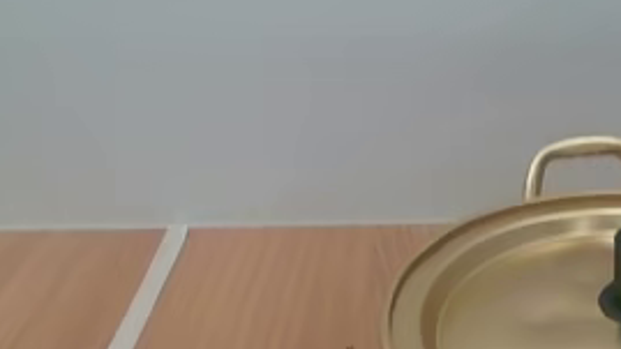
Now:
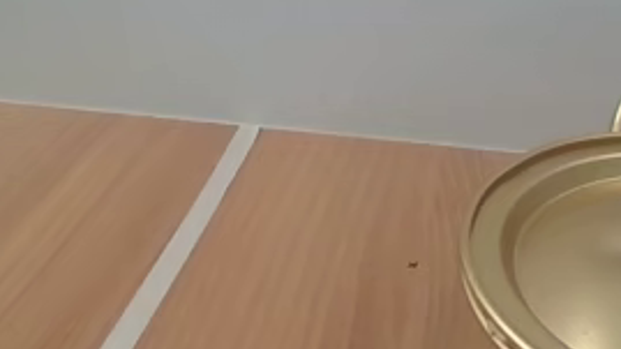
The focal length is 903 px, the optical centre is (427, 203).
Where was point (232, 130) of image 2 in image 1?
[160, 233]
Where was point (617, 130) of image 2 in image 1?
[528, 197]
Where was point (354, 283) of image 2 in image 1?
out of view
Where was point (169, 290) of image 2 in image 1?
out of view
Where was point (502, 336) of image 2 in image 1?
out of view
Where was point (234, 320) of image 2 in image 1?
out of view
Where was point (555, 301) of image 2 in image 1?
out of view
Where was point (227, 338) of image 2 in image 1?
out of view
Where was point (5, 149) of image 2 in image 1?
out of view
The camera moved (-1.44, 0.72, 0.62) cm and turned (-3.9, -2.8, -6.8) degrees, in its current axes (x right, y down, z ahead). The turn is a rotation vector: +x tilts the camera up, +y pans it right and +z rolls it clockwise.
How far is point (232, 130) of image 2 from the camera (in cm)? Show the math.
In image 1: (160, 233)
Lens distortion: small
With the camera's turn undone = (160, 233) rotated by (3.9, 2.8, 6.8) degrees = (209, 143)
Parallax in x = 209 - 232 = -23 px
Pixels from centre = 209 - 427 = -218 px
Depth = (focal length × move right - pixels from centre × move ahead) / parallax = (903 × (-1.44) - (-218) × 0.62) / (-23) = (-1300.32 - (-135.16)) / (-23) = -1165.16 / (-23) = 50.7 cm
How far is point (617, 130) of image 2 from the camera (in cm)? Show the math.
In image 1: (528, 197)
Lens distortion: small
With the camera's turn undone = (528, 197) rotated by (3.9, 2.8, 6.8) degrees = (577, 150)
Parallax in x = 577 - 617 = -40 px
Pixels from centre = 577 - 427 = 150 px
Depth = (focal length × move right - pixels from centre × move ahead) / parallax = (903 × (-1.44) - 150 × 0.62) / (-40) = (-1300.32 - 93) / (-40) = -1393.32 / (-40) = 34.8 cm
